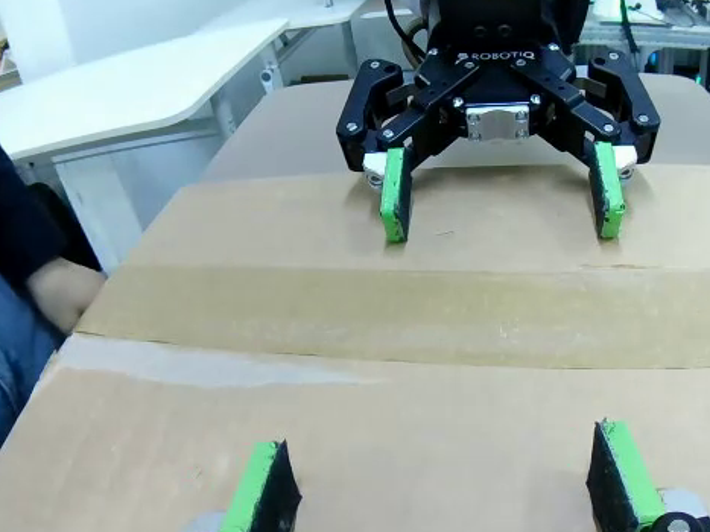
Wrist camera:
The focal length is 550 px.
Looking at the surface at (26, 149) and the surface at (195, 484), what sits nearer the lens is the surface at (195, 484).
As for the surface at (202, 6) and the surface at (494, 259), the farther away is the surface at (202, 6).
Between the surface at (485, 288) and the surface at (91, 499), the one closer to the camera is the surface at (91, 499).
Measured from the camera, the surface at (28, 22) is 1366 mm away.
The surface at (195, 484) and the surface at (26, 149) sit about 913 mm from each other.
